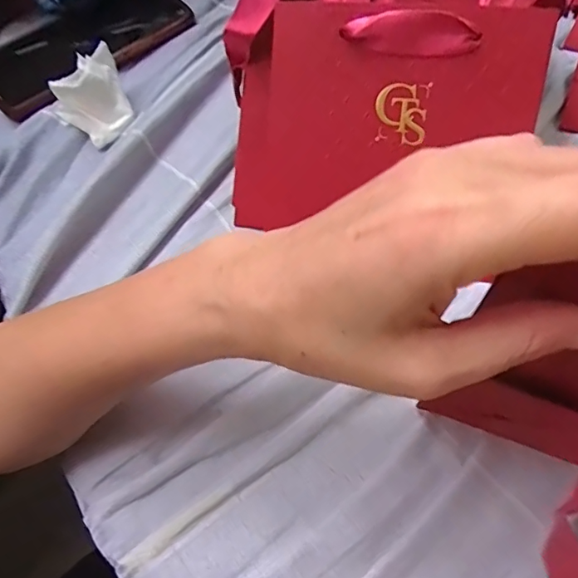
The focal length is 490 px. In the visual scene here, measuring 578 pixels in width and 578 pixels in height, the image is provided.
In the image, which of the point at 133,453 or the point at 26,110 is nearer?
the point at 133,453

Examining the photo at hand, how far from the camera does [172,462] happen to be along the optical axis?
0.804 feet

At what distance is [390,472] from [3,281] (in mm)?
242

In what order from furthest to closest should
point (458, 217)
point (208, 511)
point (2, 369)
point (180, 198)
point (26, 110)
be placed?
point (26, 110) → point (180, 198) → point (208, 511) → point (2, 369) → point (458, 217)

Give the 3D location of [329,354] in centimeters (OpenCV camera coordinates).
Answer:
(1.2, 1.9, 14.4)

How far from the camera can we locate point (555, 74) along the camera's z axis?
0.349m

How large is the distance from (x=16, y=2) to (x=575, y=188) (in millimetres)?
481

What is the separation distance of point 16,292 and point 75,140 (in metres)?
0.124

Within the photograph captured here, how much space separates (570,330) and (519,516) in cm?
13.1

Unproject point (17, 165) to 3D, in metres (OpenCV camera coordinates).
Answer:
(-0.180, -0.082, 0.326)

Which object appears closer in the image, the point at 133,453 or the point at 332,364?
the point at 332,364

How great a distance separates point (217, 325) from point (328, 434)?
11.3 cm

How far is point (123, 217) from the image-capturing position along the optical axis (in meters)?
0.318

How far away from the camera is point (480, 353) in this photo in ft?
0.454

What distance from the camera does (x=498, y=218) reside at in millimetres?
111

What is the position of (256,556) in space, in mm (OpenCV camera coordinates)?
(-15, 124, 227)

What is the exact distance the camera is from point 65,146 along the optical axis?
1.111 feet

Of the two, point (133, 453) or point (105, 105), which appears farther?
point (105, 105)

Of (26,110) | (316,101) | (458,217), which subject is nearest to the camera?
(458,217)

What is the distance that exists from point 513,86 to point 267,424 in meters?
0.213

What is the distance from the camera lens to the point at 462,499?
9.16 inches

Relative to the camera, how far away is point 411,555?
0.735 ft

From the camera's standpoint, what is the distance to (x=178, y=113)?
0.351 m
